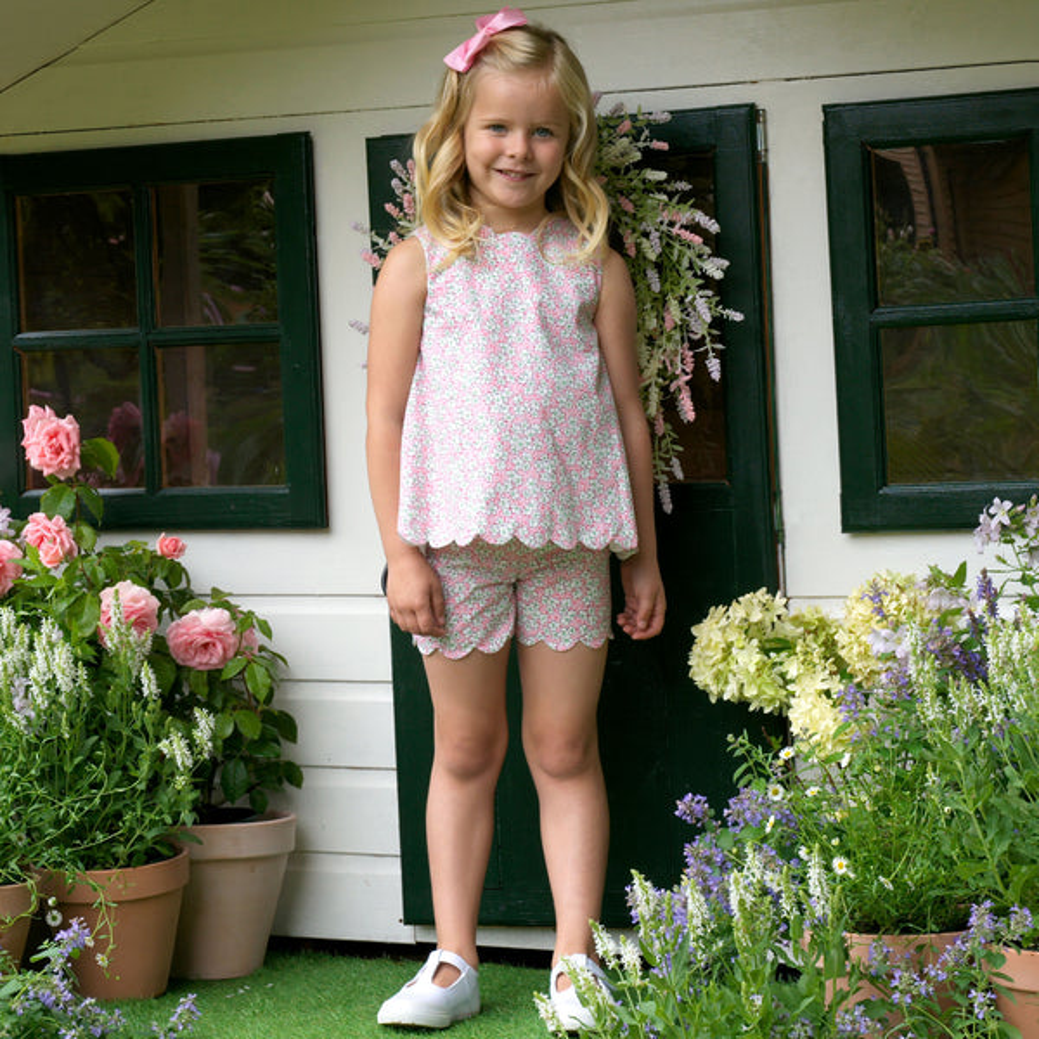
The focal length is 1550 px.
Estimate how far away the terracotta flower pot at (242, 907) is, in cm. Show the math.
Endpoints: (244, 821), (225, 980)
Actual span ≈ 34.8 cm
Apparent span = √((244 - 225)² + (980 - 821)²) = 160 px
Distance from the camera = focal length · actual span / apparent span = 1550 · 34.8 / 160 = 337.1 cm
